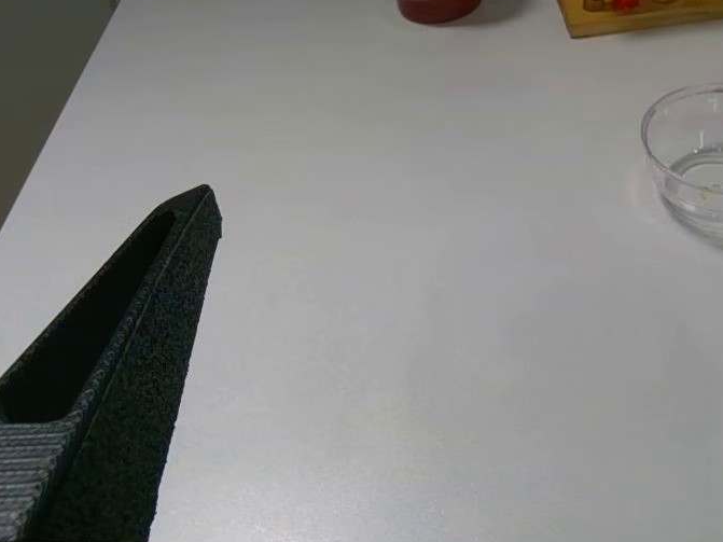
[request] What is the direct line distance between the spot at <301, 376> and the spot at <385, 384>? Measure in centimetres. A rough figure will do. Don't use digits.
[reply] Four centimetres.
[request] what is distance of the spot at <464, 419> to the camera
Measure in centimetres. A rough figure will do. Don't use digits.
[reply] Thirty-one centimetres.
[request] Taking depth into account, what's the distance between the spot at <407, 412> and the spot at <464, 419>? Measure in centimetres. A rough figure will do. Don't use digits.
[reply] Three centimetres.
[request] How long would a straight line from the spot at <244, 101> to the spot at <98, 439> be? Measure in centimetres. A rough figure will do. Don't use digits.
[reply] Forty-five centimetres.
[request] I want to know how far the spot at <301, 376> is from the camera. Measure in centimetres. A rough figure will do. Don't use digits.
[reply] Thirty-four centimetres.
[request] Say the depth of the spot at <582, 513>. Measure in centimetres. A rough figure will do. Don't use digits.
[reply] Twenty-seven centimetres.
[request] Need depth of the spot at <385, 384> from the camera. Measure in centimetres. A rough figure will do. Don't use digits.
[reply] Thirty-three centimetres.
